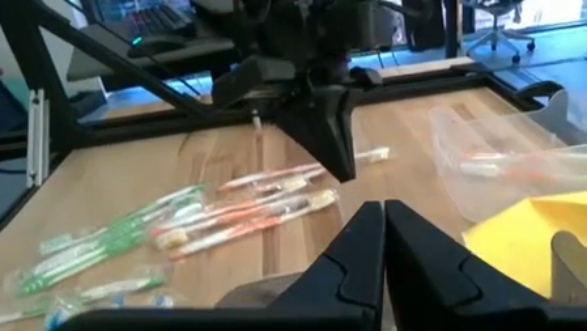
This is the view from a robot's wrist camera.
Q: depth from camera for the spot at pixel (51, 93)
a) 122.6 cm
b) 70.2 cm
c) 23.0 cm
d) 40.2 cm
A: b)
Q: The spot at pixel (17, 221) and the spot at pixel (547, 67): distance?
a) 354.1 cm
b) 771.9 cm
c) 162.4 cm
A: a)
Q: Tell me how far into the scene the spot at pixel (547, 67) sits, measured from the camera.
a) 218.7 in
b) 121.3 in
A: b)
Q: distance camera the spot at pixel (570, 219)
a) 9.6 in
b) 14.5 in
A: b)
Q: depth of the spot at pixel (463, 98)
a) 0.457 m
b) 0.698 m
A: b)
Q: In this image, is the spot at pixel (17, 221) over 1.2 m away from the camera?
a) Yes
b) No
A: b)
